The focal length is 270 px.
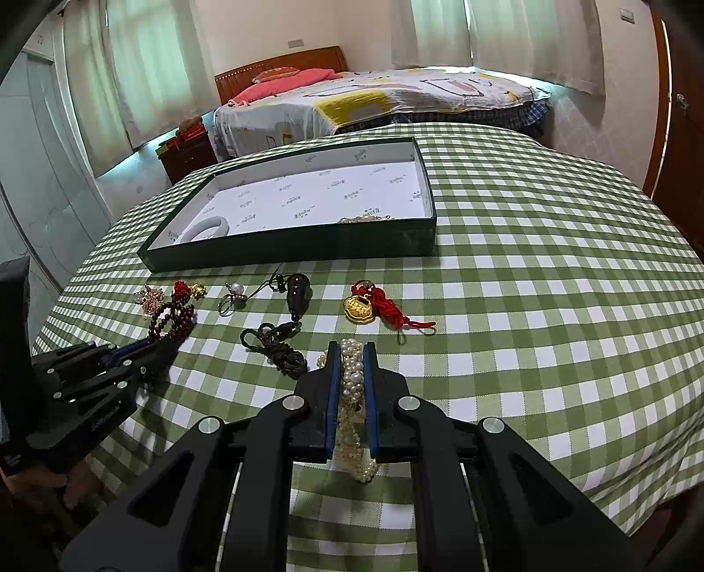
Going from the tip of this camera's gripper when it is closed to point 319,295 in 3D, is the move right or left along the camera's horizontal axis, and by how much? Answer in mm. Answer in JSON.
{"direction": "left", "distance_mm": 25}

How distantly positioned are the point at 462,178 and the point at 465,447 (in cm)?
31.3

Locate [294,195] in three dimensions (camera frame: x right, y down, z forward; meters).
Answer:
(-0.074, -0.114, 0.330)

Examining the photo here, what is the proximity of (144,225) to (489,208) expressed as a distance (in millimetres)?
585

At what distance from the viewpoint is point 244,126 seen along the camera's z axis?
3.771ft

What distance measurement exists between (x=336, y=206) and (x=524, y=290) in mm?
205

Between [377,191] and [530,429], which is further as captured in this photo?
[377,191]

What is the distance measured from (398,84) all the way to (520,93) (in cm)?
73.9

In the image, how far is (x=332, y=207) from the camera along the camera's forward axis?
28.8cm

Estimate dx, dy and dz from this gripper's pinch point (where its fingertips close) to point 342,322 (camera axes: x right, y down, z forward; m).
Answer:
(-0.007, -0.011, 0.052)

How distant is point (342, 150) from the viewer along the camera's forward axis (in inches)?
13.89

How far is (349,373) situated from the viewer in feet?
0.378

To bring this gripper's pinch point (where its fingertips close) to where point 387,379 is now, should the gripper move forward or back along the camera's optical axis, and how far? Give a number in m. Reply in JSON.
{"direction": "back", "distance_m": 0.038}

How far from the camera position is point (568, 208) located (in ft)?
0.756

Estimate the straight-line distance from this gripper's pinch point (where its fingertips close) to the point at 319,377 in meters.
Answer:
0.038

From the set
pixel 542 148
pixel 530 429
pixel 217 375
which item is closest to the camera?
pixel 530 429

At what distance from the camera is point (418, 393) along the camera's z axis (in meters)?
0.137

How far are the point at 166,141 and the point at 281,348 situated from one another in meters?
2.414

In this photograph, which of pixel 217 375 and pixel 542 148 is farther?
pixel 542 148

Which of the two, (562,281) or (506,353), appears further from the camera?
(562,281)

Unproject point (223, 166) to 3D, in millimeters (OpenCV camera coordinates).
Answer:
(-295, -270, 533)

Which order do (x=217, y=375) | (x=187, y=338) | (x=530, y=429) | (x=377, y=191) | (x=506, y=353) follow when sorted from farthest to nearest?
(x=377, y=191)
(x=187, y=338)
(x=217, y=375)
(x=506, y=353)
(x=530, y=429)

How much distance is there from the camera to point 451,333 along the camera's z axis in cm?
16.0

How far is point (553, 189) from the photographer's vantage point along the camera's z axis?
26.0 centimetres

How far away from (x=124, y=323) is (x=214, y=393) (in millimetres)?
180

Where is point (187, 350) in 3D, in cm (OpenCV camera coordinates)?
(-13.2, 5.3, 18.5)

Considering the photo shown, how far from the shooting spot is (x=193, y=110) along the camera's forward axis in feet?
5.736
